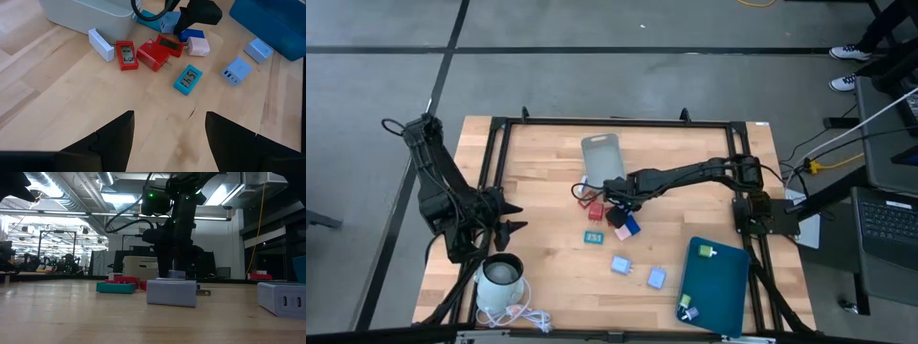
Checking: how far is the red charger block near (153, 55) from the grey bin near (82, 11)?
Straight line: 0.152m.
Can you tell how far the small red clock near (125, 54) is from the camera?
0.352m from the camera.
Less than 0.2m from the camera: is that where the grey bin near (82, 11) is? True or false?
False
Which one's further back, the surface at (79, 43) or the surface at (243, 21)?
Probably the surface at (243, 21).
